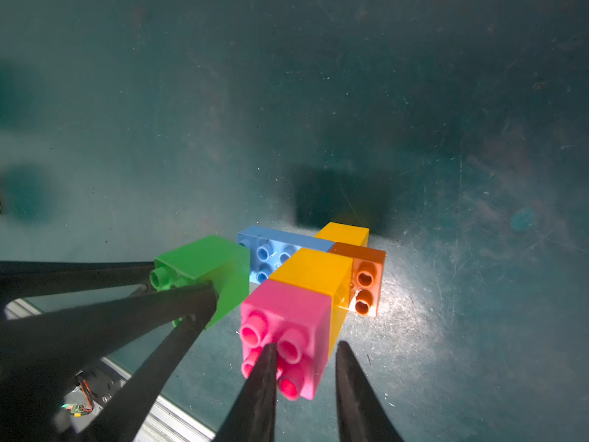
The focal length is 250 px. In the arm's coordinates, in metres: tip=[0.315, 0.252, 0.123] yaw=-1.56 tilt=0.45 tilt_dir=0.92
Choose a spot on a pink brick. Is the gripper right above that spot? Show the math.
Pink brick: pixel (287, 302)
Going straight down, the gripper lands at: (299, 359)
Gap right in the picture ~ -0.006 m
Gap up in the picture ~ 0.020 m
Picture right, in the arm's axes = (cos(yaw), sin(yaw)) = (cos(-1.56), sin(-1.56)) = (0.011, -1.000)
Picture up, in the arm's axes = (-sin(yaw), cos(yaw)) = (1.000, 0.011)
Move = gap right * picture right + gap up * picture up = -0.006 * (0.011, -1.000) + 0.020 * (1.000, 0.011) = (0.020, 0.006) m
Goal = tip + move = (0.315, 0.252) + (0.020, 0.006) = (0.335, 0.258) m
Length of the move = sqrt(0.020**2 + 0.006**2) = 0.021 m
Lined up (within 0.02 m)? 0.021 >= 0.02, so no
